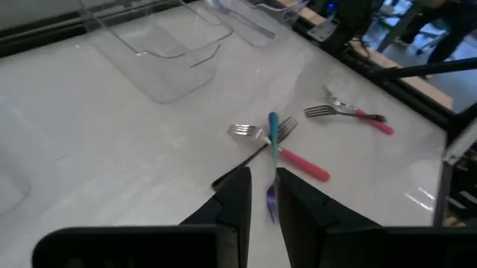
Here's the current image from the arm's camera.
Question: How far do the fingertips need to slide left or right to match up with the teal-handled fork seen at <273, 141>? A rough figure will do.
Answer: Right by 5 cm

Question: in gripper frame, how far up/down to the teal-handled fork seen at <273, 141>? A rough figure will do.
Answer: Down by 10 cm

